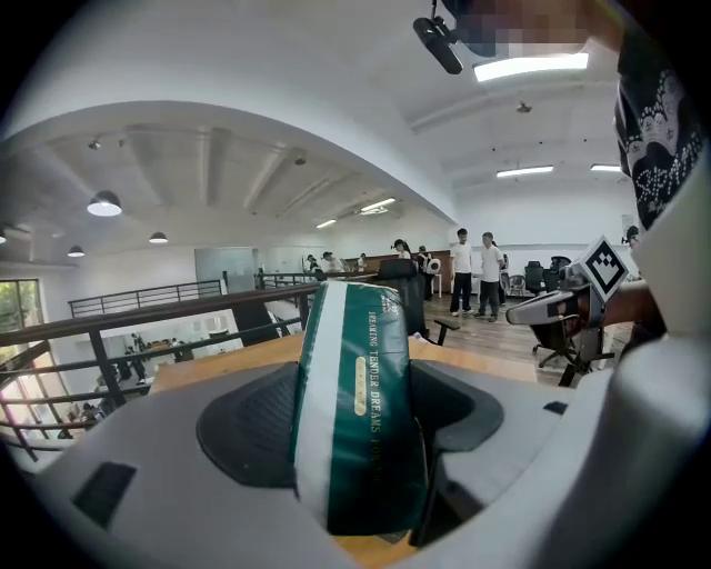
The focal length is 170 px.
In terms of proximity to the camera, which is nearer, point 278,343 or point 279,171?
point 278,343

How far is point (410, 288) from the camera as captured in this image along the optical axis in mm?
1344

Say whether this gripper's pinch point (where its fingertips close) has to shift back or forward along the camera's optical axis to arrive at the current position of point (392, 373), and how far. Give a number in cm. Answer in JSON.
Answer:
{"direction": "back", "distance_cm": 2.9}

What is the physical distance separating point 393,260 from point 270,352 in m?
1.127

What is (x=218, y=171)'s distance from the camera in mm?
2981

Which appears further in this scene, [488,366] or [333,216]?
[333,216]

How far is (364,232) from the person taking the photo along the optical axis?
19.900ft

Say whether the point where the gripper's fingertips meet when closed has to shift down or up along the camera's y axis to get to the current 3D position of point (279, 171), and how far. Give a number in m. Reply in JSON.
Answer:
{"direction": "up", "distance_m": 2.770}

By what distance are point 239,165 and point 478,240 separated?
628.7cm

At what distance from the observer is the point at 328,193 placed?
15.714ft

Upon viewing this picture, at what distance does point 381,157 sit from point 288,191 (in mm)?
3948

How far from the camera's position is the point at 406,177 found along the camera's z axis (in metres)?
1.995

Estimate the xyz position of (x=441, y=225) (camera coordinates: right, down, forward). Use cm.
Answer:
(262.5, -170.4, 455.1)

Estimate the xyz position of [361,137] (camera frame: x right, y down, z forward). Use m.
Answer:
(0.079, -1.488, 1.408)

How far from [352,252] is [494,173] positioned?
5.135 meters

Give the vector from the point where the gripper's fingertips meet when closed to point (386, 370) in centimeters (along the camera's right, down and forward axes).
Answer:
(0.9, -0.7, -2.9)

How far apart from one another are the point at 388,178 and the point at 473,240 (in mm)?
3540

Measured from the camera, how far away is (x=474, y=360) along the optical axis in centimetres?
49.0

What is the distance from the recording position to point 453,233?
13.980ft

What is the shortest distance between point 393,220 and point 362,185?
1.764 m

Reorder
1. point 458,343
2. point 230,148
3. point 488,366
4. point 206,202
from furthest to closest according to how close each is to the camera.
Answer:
1. point 206,202
2. point 230,148
3. point 458,343
4. point 488,366

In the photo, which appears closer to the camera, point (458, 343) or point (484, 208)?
point (458, 343)

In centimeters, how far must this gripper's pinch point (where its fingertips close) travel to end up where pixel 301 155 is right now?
411.2

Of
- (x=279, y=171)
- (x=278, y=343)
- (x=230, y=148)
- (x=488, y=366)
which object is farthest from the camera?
(x=279, y=171)

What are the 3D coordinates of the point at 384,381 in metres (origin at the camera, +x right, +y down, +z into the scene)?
(0.016, 0.052, 0.078)

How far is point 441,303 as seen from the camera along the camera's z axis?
13.745 ft

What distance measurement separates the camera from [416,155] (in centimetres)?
233.9
